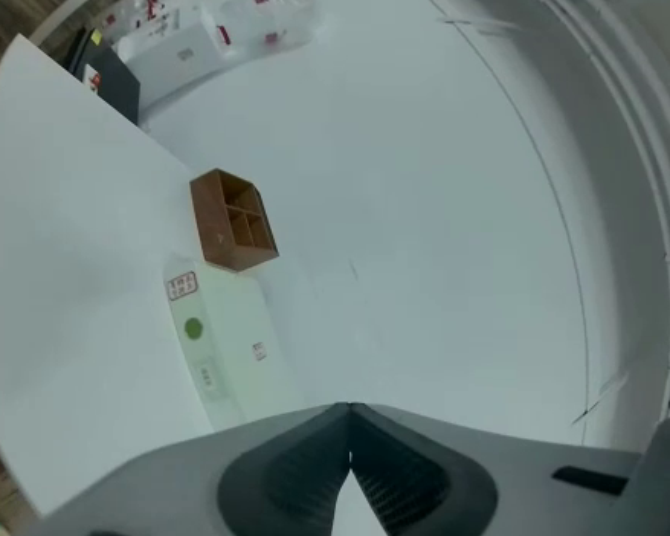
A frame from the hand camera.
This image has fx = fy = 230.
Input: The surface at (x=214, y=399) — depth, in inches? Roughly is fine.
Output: Relative to the camera, the surface at (x=214, y=399) sits at a depth of 9 inches.
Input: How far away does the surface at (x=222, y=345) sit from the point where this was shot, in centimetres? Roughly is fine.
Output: From where the picture was taken, the surface at (x=222, y=345) is about 26 centimetres away.
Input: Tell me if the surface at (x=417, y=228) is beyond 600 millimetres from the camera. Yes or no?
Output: Yes.
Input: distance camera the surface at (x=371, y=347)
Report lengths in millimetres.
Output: The distance between the lens and the surface at (x=371, y=347) is 753 millimetres.
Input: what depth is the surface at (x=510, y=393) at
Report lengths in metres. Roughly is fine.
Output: The estimated depth of the surface at (x=510, y=393) from the camera is 0.74 metres.
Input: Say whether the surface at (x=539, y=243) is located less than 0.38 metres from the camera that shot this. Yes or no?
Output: No.
